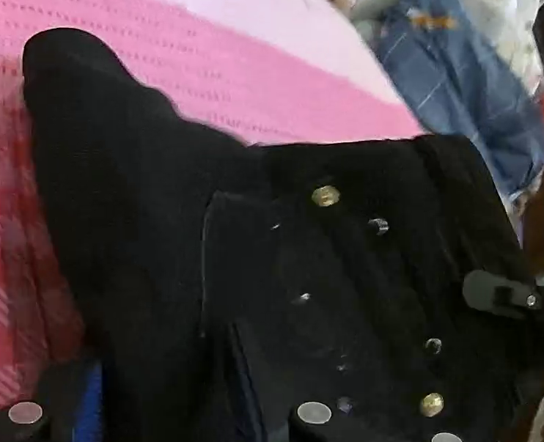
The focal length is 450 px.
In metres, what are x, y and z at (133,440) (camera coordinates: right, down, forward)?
(-0.039, 0.067, 0.121)

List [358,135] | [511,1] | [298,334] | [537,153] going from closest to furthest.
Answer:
1. [298,334]
2. [358,135]
3. [537,153]
4. [511,1]

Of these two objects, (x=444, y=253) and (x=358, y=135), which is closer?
(x=444, y=253)

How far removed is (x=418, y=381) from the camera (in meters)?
0.198

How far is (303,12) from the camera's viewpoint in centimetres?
53.3

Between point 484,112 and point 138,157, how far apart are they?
2.982 feet

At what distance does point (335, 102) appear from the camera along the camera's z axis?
0.445 metres

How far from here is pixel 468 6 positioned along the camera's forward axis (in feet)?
3.310

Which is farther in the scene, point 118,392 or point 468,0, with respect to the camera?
point 468,0

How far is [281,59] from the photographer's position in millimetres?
402

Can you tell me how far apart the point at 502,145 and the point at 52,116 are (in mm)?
926

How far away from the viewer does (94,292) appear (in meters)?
0.134

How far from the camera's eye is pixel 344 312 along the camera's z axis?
0.203 meters

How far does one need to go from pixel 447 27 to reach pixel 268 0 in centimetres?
59.0

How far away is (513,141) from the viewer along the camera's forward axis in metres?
0.845

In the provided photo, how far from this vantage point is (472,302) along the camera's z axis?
0.206 meters

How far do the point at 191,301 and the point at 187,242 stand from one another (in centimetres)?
2.4

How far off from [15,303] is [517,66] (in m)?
1.283

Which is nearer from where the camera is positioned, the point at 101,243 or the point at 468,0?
the point at 101,243

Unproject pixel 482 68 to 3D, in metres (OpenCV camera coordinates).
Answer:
(0.475, -0.317, 0.871)

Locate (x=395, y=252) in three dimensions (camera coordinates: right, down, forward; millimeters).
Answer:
(62, 16, 219)

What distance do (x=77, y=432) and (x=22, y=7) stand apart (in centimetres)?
22.3

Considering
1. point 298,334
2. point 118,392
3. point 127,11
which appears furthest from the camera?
point 127,11
